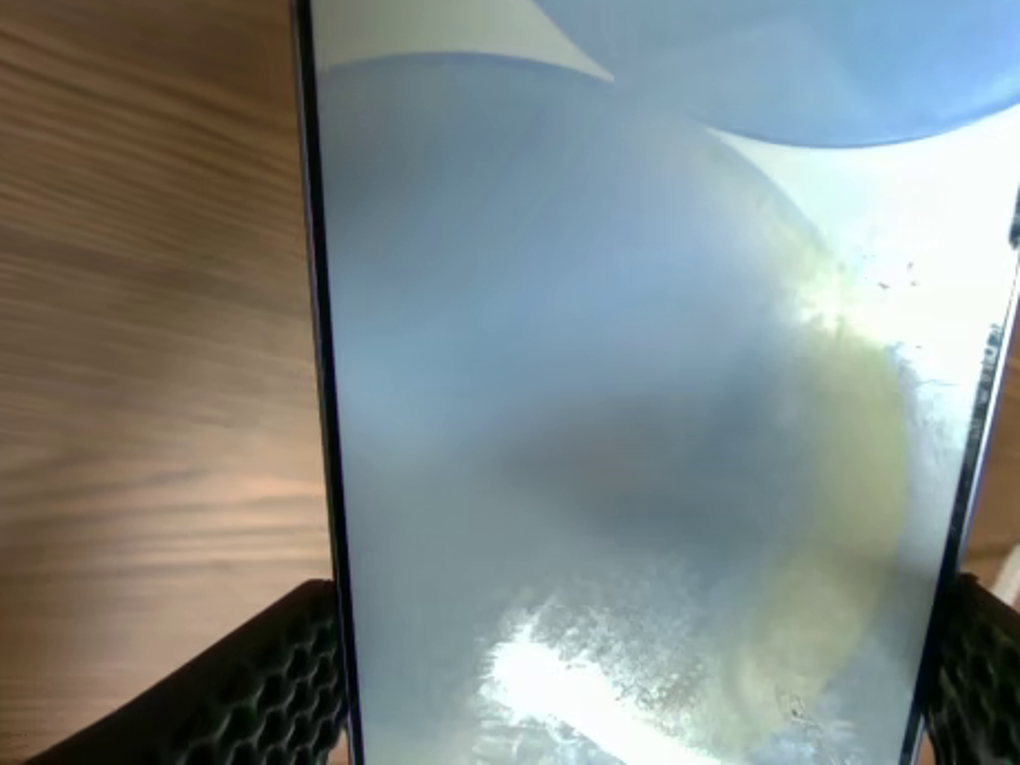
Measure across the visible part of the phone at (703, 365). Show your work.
Actual span ≈ 7.1 cm
Edge pixels: (320, 365), (1005, 365)
Span in pixels = 1005 - 320 = 685 px
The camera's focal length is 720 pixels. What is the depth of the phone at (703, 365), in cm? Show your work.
Depth = focal length * actual span / span in pixels = 720 * 7.1 / 685 = 7.5 cm
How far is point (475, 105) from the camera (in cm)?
6.8
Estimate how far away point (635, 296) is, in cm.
7.4
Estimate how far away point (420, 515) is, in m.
0.08
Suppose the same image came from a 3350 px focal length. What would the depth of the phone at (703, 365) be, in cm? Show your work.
Depth = focal length * actual span / span in pixels = 3350 * 7.1 / 685 = 34.7 cm
